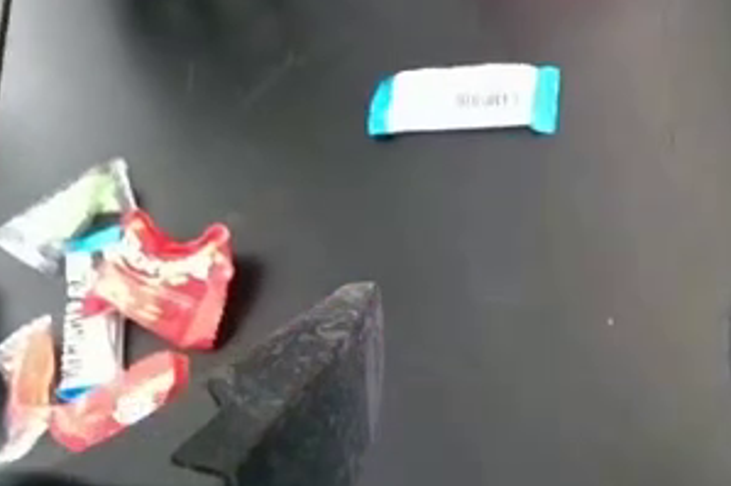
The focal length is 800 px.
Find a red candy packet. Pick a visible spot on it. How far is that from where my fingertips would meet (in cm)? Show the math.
Where the fingertips would meet: at (553, 328), depth ≈ 10.9 cm
Red candy packet: at (165, 279), depth ≈ 36.9 cm
Forward = object depth − fingertip depth = 36.9 − 10.9 = 26.0 cm
Right of the fingertips ≈ -15.6 cm
Down from the fingertips ≈ 2.2 cm
Distance = √(forward² + right² + down²) = √(26.0² + (-15.6)² + 2.2²) = 30.4 cm
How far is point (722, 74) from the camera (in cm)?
37.3
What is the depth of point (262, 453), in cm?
6.3
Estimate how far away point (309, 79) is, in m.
0.431
